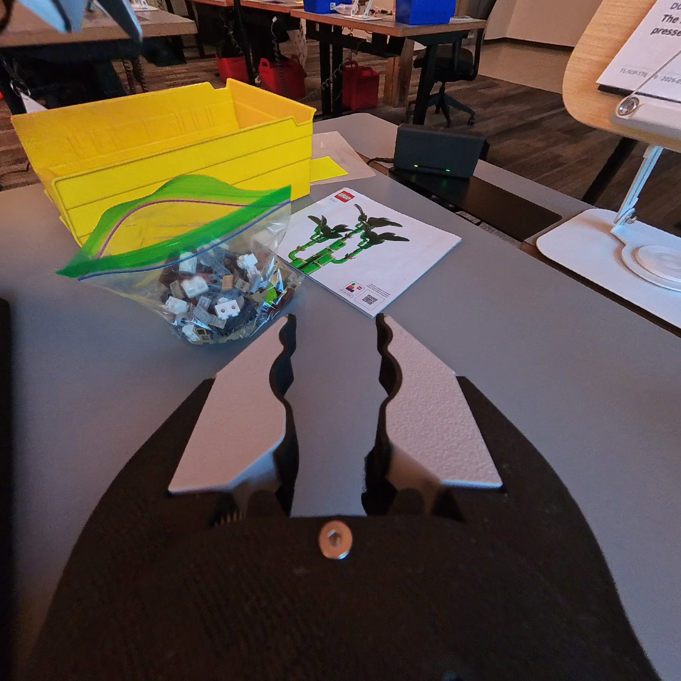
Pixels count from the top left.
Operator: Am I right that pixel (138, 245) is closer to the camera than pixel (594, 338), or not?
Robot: Yes.
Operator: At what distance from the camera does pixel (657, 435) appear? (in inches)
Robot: 8.1 inches.
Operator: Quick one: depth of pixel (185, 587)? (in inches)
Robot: 1.8 inches.
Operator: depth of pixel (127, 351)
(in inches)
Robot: 9.9 inches.
